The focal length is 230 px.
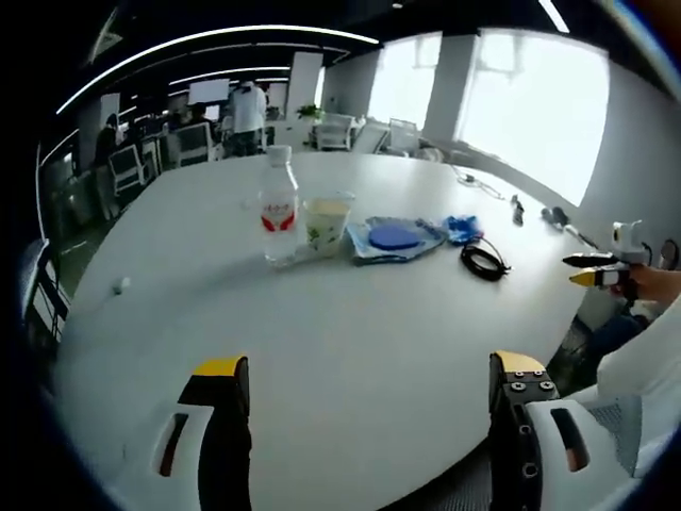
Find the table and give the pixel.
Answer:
(351,319)

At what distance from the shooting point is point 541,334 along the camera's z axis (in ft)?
0.958

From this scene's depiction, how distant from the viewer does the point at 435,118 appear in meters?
2.472

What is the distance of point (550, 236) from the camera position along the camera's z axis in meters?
0.727

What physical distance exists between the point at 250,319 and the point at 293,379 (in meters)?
0.096

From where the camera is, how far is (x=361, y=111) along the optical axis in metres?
4.018

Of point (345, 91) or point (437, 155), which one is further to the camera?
point (345, 91)

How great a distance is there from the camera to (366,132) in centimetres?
146.7

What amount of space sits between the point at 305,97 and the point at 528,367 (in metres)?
6.039

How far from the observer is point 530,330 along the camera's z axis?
0.298 meters

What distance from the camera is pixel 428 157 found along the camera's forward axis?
2018 millimetres

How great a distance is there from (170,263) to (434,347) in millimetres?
441

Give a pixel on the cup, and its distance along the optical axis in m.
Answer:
(327, 223), 0.328 m

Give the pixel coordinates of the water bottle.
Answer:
(279, 205)

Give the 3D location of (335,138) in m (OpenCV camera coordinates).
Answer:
(-0.390, -1.803, 2.932)

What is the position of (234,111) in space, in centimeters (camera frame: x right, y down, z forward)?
(-146.7, -173.5, 184.6)

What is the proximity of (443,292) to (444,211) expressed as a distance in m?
0.365

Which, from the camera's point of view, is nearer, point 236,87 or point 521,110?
point 521,110

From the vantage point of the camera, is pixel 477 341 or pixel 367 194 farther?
pixel 367 194

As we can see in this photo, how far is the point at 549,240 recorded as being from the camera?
68.6cm
